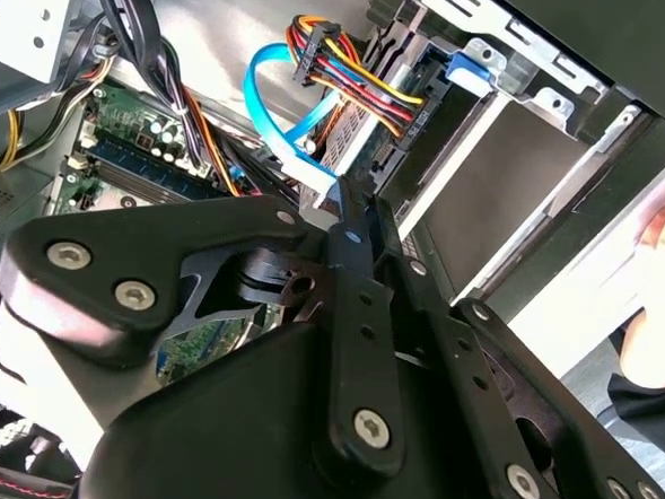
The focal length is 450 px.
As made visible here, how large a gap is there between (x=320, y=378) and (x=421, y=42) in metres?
0.15

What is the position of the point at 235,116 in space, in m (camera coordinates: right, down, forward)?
(-0.072, -0.098, 0.328)

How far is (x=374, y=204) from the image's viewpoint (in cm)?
15.1

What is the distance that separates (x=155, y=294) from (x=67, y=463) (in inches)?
13.18

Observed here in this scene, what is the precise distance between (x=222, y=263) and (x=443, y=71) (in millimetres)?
124

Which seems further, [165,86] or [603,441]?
[165,86]

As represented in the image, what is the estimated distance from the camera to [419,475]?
0.226 ft

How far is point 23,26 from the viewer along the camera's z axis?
0.15m

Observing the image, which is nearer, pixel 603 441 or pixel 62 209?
pixel 603 441

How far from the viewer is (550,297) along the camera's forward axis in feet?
1.42

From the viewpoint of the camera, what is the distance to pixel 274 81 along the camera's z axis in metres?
0.32

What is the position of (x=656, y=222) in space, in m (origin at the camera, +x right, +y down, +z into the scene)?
(0.280, -0.023, 0.386)

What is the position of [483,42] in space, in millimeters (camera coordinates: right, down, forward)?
(55, -76, 161)

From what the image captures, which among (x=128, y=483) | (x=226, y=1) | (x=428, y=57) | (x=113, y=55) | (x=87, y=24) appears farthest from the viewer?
(x=226, y=1)

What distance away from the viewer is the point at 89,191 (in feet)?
1.11

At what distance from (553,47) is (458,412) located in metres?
0.14

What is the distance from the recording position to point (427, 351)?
0.10 metres

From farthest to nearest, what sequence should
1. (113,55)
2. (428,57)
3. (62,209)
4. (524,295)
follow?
1. (62,209)
2. (113,55)
3. (524,295)
4. (428,57)

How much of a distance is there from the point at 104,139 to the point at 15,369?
28.1cm

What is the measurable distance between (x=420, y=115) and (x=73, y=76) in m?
0.19

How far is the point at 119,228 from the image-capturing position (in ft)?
0.27

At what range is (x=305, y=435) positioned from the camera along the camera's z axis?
2.64 inches

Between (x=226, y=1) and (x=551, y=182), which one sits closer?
(x=551, y=182)
